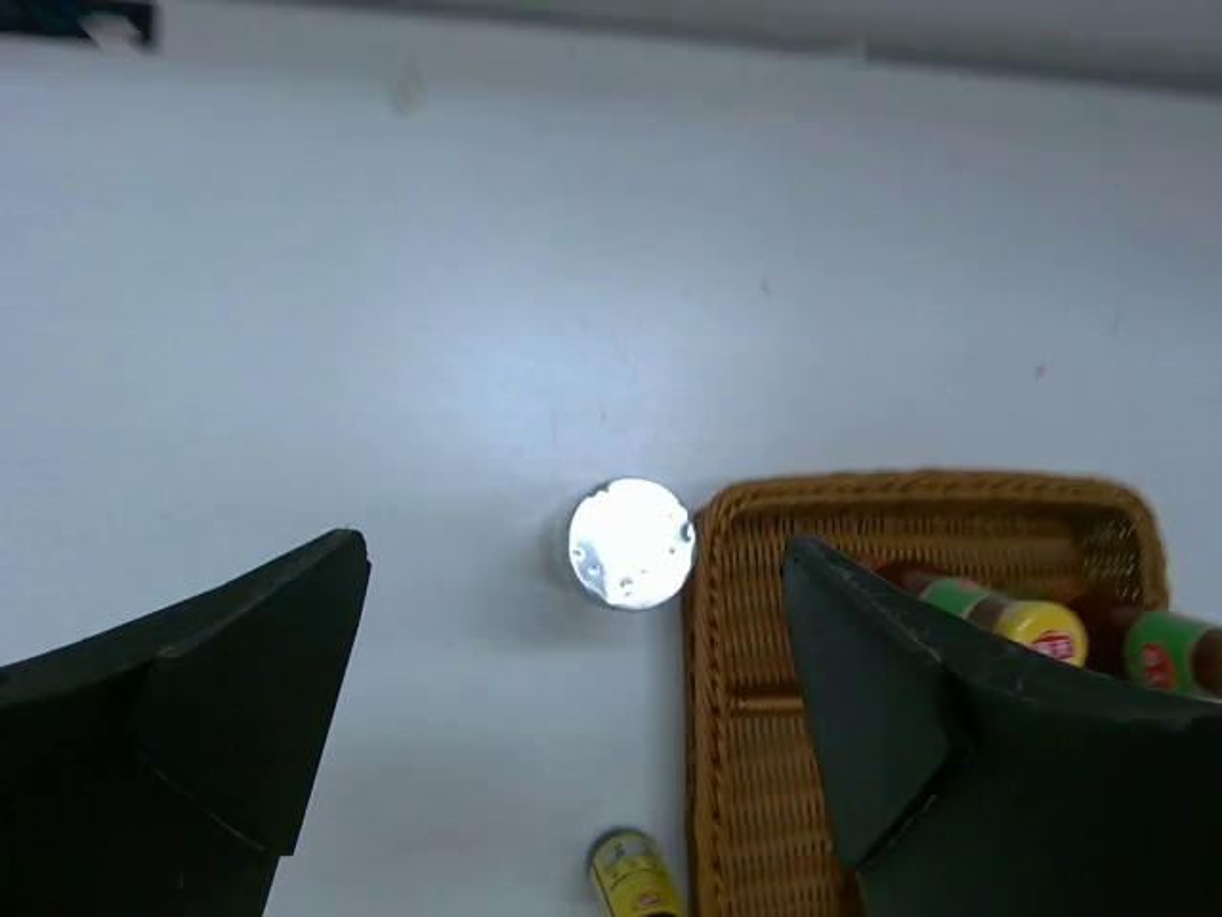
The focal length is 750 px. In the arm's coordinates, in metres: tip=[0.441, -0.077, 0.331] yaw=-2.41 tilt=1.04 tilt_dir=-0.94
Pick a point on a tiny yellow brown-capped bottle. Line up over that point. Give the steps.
Tiny yellow brown-capped bottle: at (631, 877)
Spot straight below the gripper: (504, 566)
Gap right in the image ≈ 0.066 m
Gap up in the image ≈ -0.163 m
Image right, in the arm's axes = (cos(yaw), sin(yaw)) = (cos(-2.41), sin(-2.41)) = (-0.744, -0.668)
Image up, in the arm's axes = (-sin(yaw), cos(yaw)) = (0.668, -0.744)
Move = gap right · image right + gap up · image up = 0.066 · (-0.744, -0.668) + (-0.163) · (0.668, -0.744) = (-0.158, 0.077) m
Goal = tip + move = (0.441, -0.077) + (-0.158, 0.077) = (0.283, 0.000) m
Length of the move = √((-0.158)² + 0.077²) = 0.176 m
Lined up before moving (within 0.02 m)? 0.176 ≥ 0.02, so no
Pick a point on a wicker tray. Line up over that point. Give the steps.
Wicker tray: at (1007, 530)
Spot straight below the gripper: (504, 566)
Gap right in the image ≈ 0.331 m
Gap up in the image ≈ 0.025 m
Image right, in the arm's axes = (cos(yaw), sin(yaw)) = (cos(-2.41), sin(-2.41)) = (-0.744, -0.668)
Image up, in the arm's axes = (-sin(yaw), cos(yaw)) = (0.668, -0.744)
Move = gap right · image right + gap up · image up = 0.331 · (-0.744, -0.668) + 0.025 · (0.668, -0.744) = (-0.230, -0.240) m
Goal = tip + move = (0.441, -0.077) + (-0.230, -0.240) = (0.211, -0.317) m
Length of the move = √((-0.230)² + (-0.240)²) = 0.332 m
Lined up before moving (within 0.02 m)? 0.332 ≥ 0.02, so no
